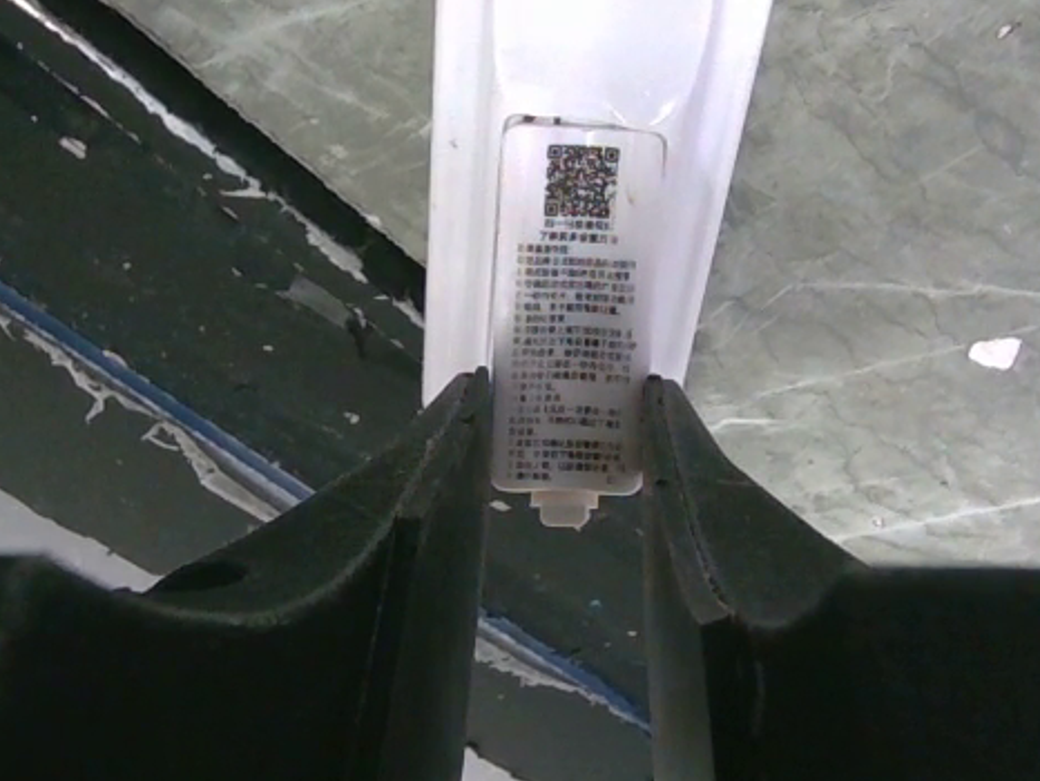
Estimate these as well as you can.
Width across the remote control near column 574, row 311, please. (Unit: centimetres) 2.5 cm.
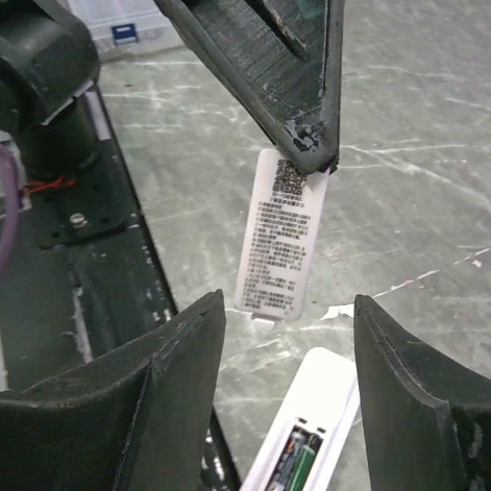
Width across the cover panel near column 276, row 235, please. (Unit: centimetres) 2.3 cm.
